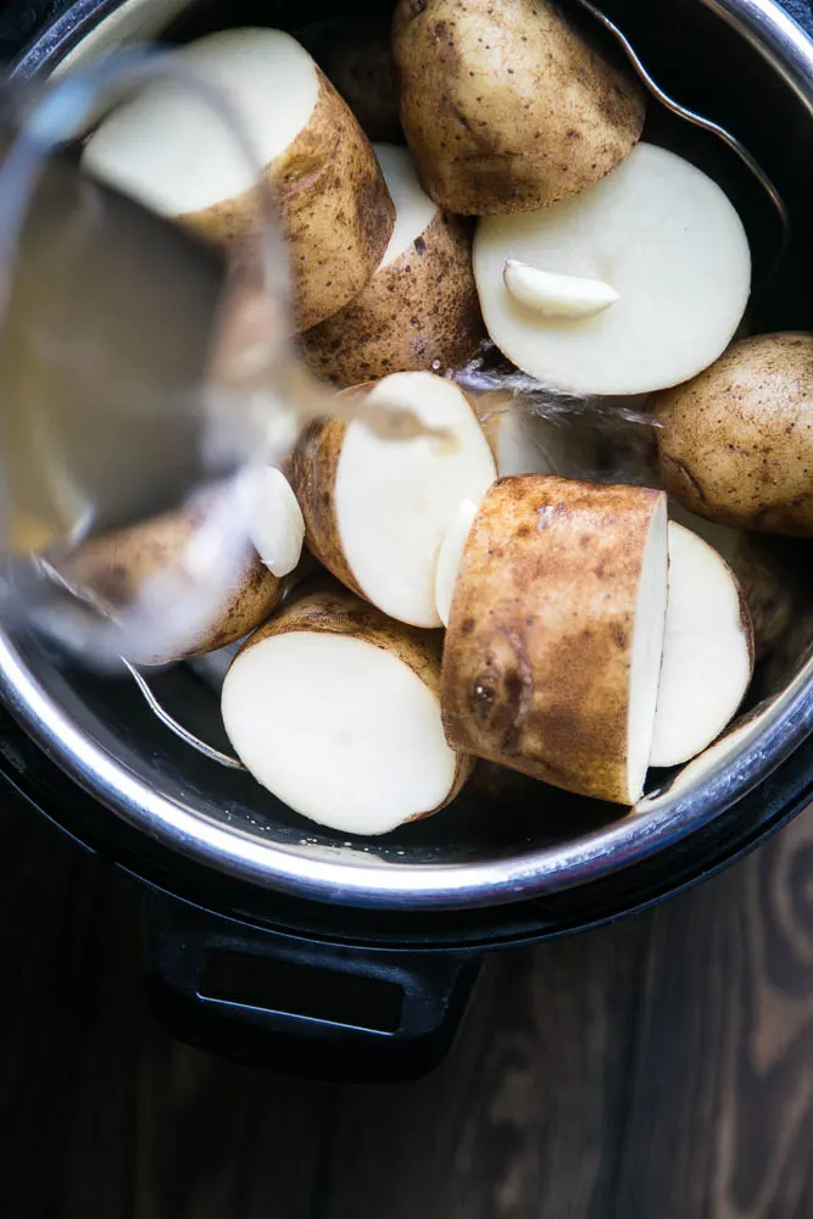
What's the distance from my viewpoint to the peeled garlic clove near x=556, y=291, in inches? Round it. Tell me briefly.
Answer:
The camera is 16in from the peeled garlic clove near x=556, y=291.
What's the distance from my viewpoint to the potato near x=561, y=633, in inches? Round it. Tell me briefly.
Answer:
The camera is 14in from the potato near x=561, y=633.
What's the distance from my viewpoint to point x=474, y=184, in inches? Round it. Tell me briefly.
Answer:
The camera is 16in from point x=474, y=184.
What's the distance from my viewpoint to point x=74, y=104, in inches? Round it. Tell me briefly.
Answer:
The camera is 15in from point x=74, y=104.
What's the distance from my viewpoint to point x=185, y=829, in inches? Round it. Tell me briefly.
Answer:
The camera is 15in from point x=185, y=829.
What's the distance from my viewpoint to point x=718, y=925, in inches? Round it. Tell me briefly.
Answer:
The camera is 19in from point x=718, y=925.
